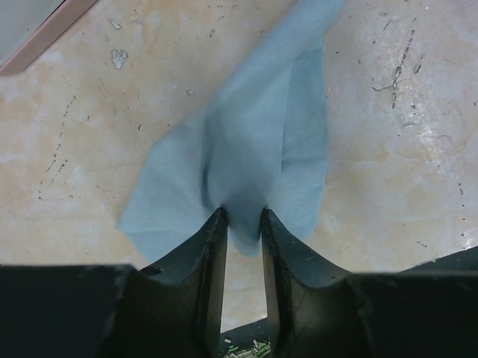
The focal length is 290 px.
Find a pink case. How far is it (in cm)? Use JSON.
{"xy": [30, 48], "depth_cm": 14.0}
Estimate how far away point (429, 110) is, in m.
0.129
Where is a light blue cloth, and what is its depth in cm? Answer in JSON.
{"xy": [251, 152], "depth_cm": 14.0}
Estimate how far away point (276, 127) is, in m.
0.137
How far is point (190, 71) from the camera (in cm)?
13.9
